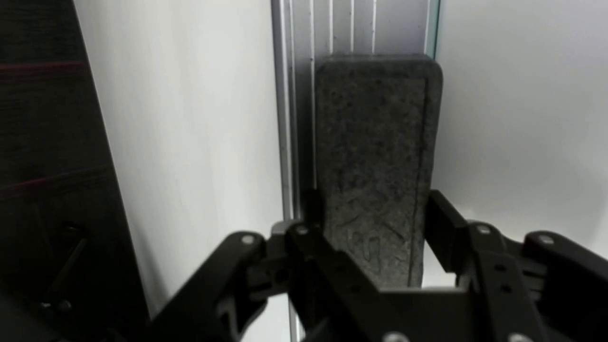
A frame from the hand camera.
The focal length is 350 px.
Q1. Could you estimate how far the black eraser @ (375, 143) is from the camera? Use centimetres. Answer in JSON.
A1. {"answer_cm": 15.1}

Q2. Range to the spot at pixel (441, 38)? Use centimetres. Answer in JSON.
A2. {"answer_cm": 17.9}

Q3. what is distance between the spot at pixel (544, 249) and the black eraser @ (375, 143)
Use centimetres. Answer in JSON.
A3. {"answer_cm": 7.1}

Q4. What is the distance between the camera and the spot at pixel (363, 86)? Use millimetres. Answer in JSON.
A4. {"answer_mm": 143}

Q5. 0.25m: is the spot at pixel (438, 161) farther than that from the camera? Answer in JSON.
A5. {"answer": false}

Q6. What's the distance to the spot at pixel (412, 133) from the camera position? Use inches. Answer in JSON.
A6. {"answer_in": 5.9}

